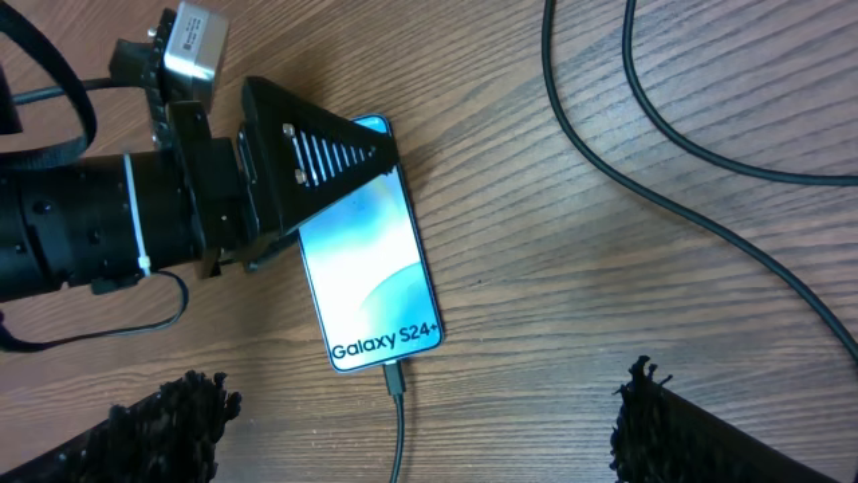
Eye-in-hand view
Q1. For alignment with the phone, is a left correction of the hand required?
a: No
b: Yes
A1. b

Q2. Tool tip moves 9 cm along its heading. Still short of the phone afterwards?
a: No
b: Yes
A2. b

